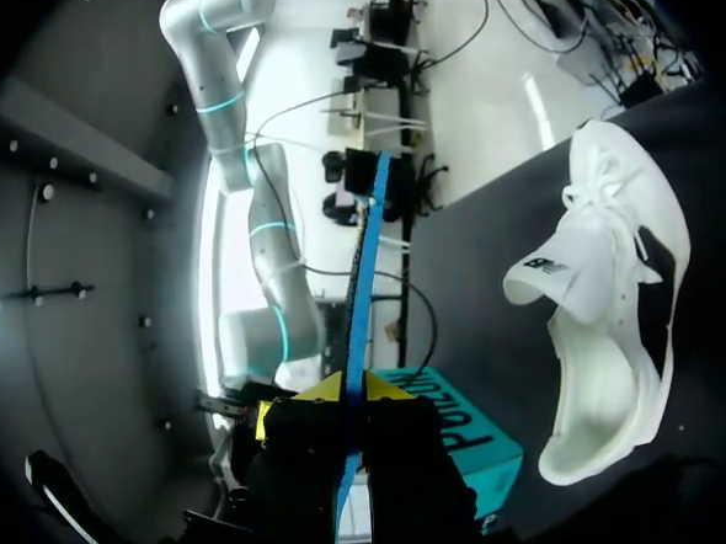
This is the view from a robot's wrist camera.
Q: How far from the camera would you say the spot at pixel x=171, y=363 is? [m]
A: 2.55 m.
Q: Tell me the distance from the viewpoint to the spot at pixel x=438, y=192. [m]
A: 2.34 m.
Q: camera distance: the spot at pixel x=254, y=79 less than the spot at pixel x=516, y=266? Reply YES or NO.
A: NO.
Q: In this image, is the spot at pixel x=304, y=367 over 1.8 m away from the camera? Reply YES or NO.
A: YES.
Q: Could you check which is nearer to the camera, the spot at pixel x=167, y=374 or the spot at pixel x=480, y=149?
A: The spot at pixel x=480, y=149.
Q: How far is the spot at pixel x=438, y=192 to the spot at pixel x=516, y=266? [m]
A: 2.43 m.
